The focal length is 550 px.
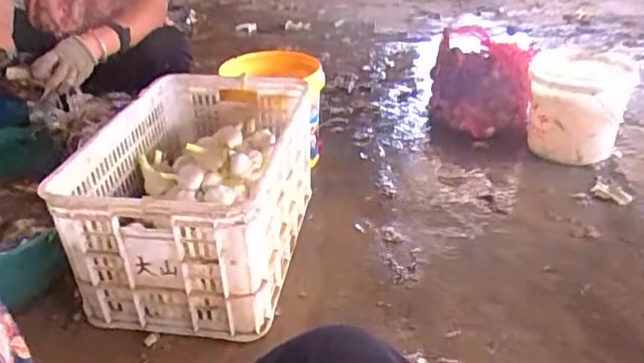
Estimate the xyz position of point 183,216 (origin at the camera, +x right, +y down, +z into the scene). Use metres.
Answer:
(-0.209, 0.053, 0.832)

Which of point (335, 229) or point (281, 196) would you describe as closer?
point (281, 196)

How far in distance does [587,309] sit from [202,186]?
757 millimetres

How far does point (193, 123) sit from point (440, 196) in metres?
0.625

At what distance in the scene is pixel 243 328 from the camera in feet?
3.134

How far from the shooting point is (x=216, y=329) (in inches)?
37.73

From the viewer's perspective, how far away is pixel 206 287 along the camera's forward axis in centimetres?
90.7

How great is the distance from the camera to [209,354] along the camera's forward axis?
947 mm

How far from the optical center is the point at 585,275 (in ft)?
3.537

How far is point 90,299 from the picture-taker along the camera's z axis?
3.175 feet

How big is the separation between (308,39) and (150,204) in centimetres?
167.9

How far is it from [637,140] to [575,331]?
0.869m

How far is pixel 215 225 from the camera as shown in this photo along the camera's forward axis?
82.7 cm

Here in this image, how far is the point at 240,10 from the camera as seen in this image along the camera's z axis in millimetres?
2622

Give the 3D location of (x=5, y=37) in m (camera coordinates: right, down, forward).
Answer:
(-0.725, -0.329, 1.260)

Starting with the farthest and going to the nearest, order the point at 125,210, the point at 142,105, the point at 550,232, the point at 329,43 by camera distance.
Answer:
the point at 329,43
the point at 550,232
the point at 142,105
the point at 125,210

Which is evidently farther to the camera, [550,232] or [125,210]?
[550,232]

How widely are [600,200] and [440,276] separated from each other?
508 millimetres

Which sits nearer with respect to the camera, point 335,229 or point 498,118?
point 335,229

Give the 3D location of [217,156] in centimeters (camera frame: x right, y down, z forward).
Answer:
(-21.2, -5.1, 111.9)

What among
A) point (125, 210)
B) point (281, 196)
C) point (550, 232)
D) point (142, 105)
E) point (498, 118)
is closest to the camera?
point (125, 210)

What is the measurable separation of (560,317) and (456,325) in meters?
0.187

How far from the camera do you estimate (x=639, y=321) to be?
977 millimetres
